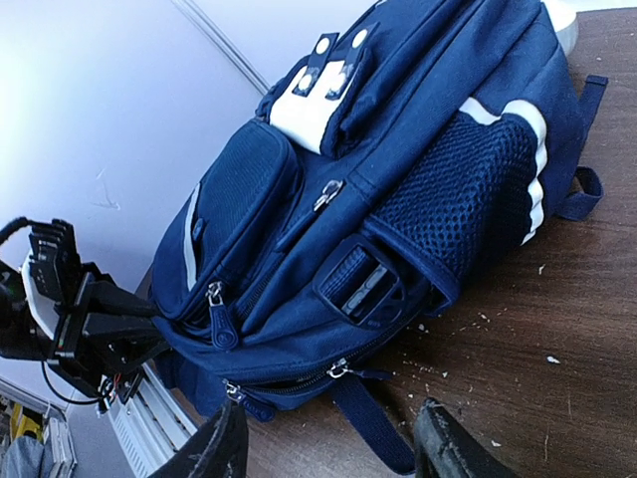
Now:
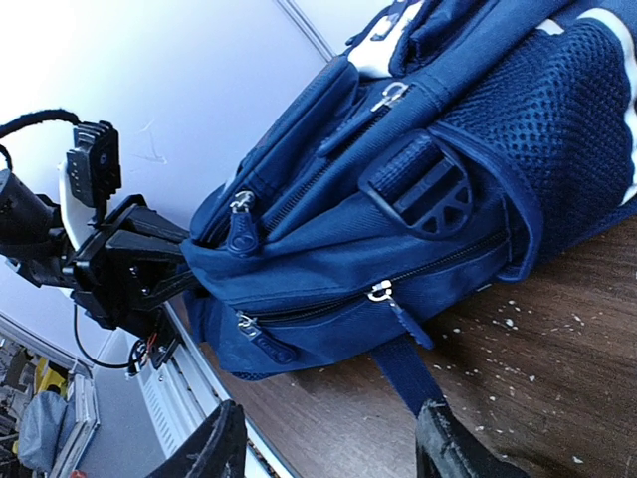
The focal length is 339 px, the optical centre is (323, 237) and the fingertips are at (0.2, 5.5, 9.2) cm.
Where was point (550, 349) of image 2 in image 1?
[460, 346]
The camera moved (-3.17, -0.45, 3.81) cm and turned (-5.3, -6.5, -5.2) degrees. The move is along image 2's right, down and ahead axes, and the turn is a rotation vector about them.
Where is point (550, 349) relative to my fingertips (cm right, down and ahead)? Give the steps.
Same point in image 1: (460, 346)
Lens distortion: too large to triangulate
Depth ≈ 17.7 cm
Right of the camera ≈ 14.8 cm
Down from the camera ≈ 7.3 cm
From the fingertips = (right, down, depth) - fingertips = (14.8, 7.3, 17.7) - (0.2, 5.5, 9.2) = (14.6, 1.8, 8.5) cm
Is that point where the fingertips would close? no
